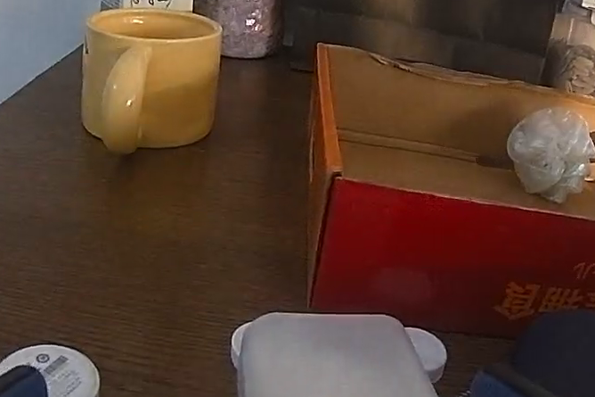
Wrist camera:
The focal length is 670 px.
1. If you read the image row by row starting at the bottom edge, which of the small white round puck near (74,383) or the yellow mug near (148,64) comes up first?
The small white round puck
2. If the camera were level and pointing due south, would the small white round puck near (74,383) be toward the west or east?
East
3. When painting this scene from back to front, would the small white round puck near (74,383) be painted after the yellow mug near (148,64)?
Yes
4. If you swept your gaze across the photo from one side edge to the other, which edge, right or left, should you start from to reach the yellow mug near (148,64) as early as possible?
Left
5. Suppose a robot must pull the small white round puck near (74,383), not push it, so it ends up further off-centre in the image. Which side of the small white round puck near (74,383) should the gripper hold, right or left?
Left
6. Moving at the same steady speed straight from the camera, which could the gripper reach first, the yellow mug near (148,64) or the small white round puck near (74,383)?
The small white round puck
